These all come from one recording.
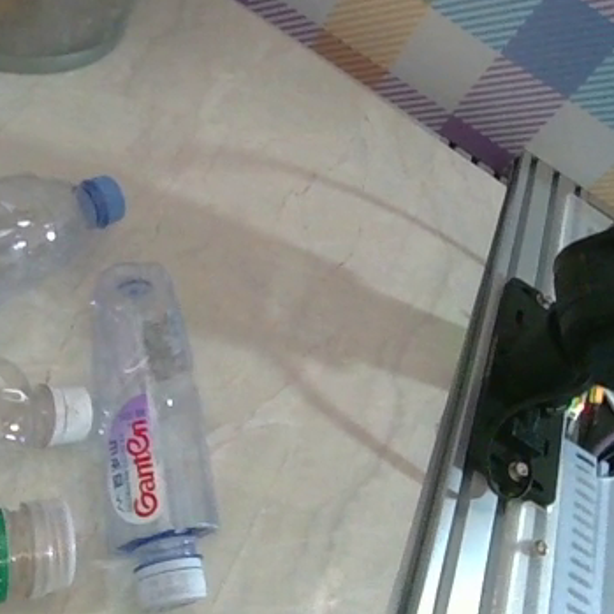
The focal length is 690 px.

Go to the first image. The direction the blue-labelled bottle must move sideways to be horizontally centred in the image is right.
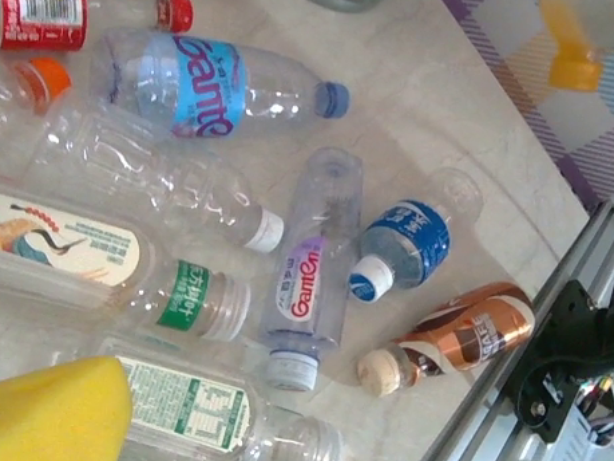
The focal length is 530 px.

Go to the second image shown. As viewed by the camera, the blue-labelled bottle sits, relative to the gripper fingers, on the right.
